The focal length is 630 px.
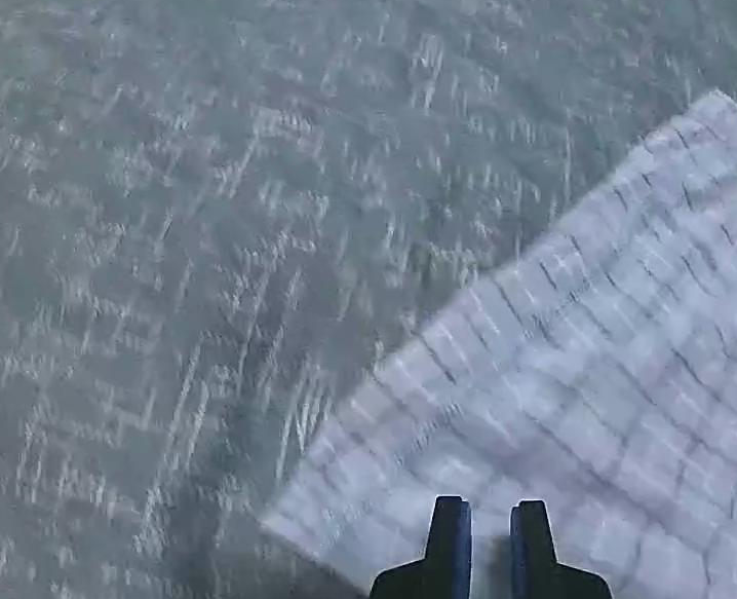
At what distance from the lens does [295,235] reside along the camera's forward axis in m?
0.16

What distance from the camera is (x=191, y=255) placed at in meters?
0.16

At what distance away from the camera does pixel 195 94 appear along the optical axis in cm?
18.6

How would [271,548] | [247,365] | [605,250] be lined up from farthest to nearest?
[605,250]
[247,365]
[271,548]

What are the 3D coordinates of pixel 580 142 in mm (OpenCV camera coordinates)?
(70, -54, 203)

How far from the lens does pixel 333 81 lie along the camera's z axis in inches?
7.79

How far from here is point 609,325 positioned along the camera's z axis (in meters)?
0.16

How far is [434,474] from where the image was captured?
13.3cm

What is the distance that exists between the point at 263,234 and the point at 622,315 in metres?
0.10

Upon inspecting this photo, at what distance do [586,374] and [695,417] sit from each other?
0.03 metres

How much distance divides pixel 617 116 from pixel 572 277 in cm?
8.8

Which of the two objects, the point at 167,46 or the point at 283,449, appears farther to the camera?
the point at 167,46

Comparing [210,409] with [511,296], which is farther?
[511,296]

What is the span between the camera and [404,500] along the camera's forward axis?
0.13 metres

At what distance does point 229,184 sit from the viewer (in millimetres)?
169

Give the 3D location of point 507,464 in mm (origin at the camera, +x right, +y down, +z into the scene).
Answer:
(30, 36, 134)

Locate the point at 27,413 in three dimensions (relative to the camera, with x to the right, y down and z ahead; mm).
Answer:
(-78, 24, 128)

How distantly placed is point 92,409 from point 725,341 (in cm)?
16.4

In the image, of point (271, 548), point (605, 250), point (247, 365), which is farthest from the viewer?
point (605, 250)

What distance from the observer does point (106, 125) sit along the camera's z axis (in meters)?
0.17

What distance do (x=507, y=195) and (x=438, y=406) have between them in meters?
0.07

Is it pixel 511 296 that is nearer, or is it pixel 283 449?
pixel 283 449

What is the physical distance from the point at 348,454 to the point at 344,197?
72mm
